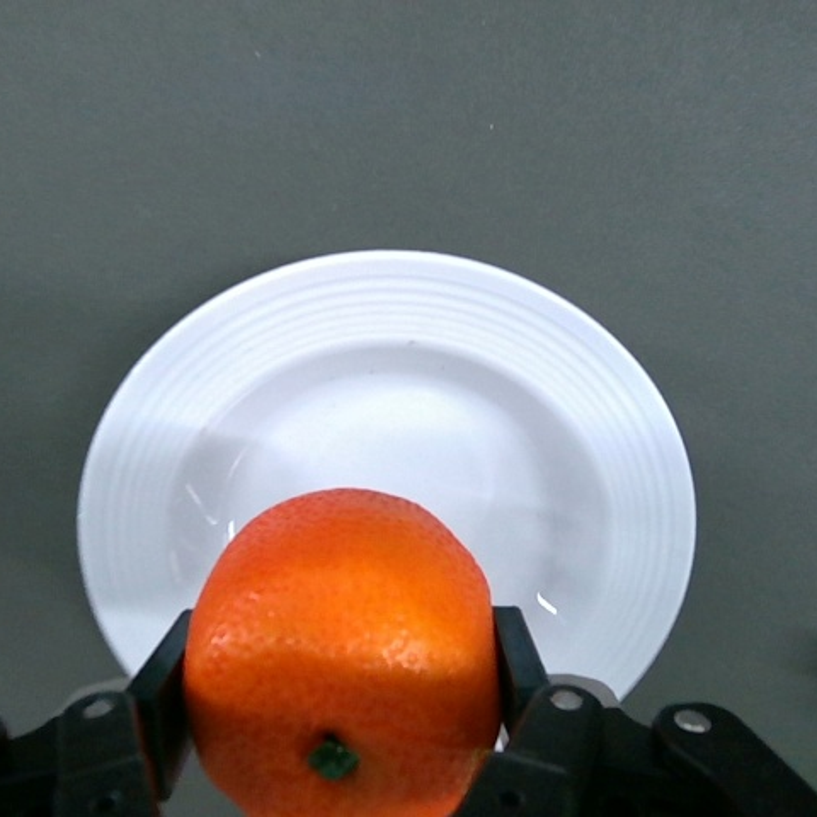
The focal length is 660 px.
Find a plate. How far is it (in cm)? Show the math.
Pixel: (429, 378)
Edges: (88, 451), (692, 483)
Size in pixels = sqrt((692 - 88)^2 + (483 - 451)^2) = 605 px
True size: about 21.1 cm
Depth = focal length * true size / size in pixels = 660 * 21.1 / 605 = 23.0 cm
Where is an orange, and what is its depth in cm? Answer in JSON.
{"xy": [342, 688], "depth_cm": 11.6}
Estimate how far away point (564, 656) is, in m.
0.26
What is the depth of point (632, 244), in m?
0.24
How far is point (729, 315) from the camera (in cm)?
24.7
